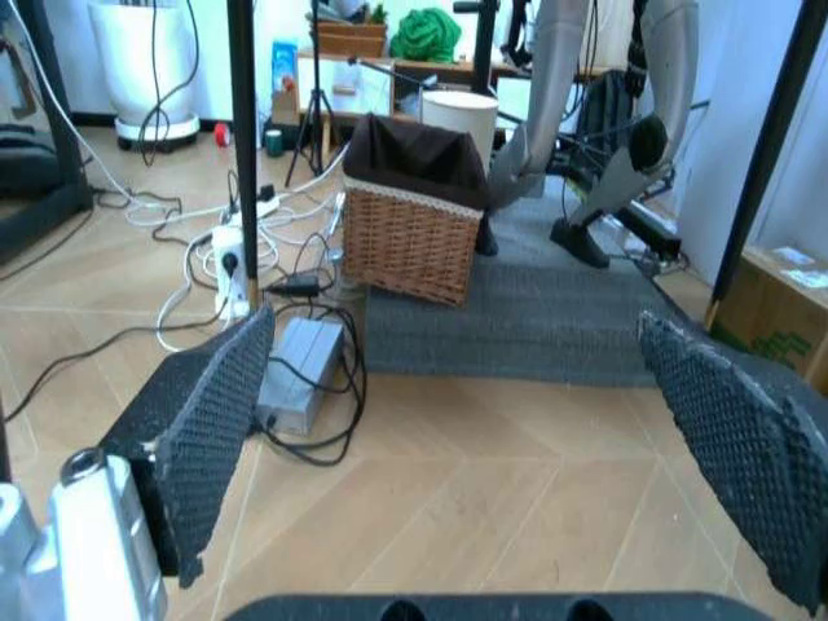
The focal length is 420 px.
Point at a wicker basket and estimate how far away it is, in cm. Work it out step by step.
Location: (409, 242)
Endpoints: (344, 228), (471, 258)
Apparent size = √((471 - 344)² + (258 - 228)²) = 130 px
True size ≈ 29.1 cm
Depth = focal length · true size / apparent size = 420 · 29.1 / 130 = 94.0 cm
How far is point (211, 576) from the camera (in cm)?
62.9
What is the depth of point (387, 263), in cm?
96.1
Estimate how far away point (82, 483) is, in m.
0.063
